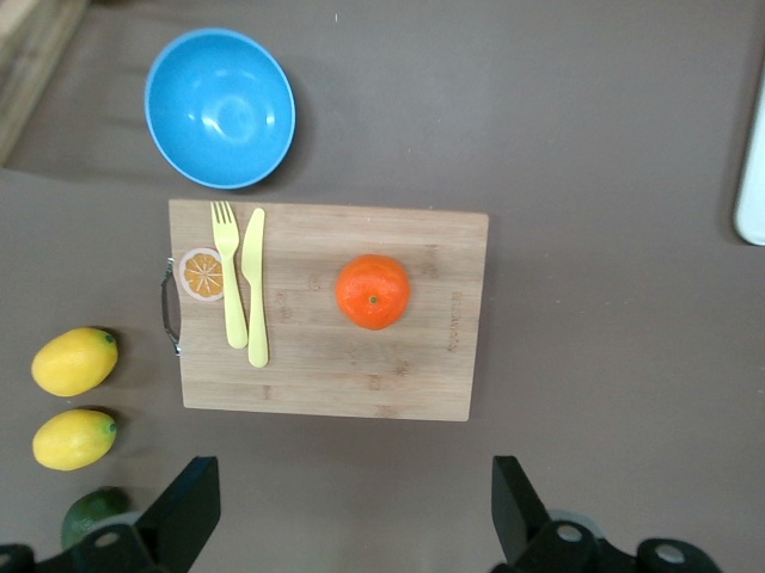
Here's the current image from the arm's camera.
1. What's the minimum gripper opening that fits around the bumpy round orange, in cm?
7
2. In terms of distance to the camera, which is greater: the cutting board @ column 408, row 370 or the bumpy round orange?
cutting board
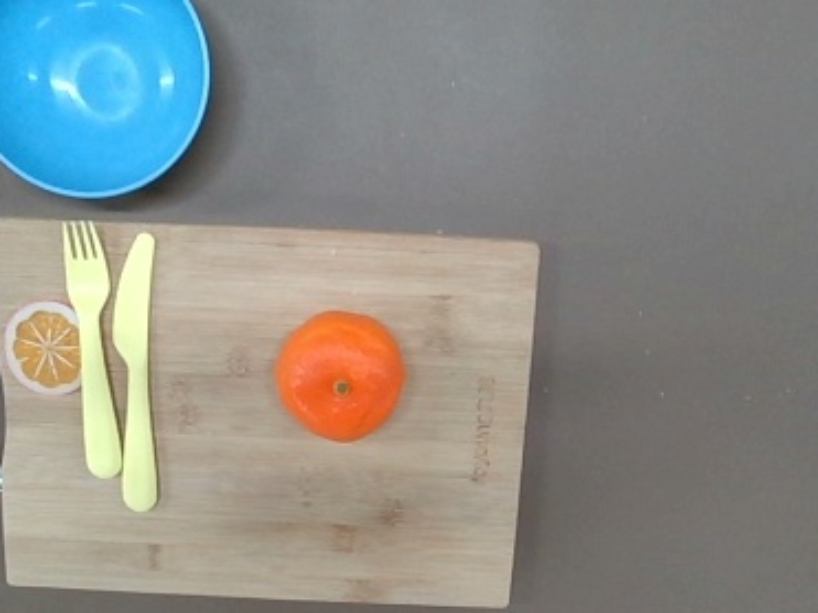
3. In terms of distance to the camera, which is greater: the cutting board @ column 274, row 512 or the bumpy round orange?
cutting board
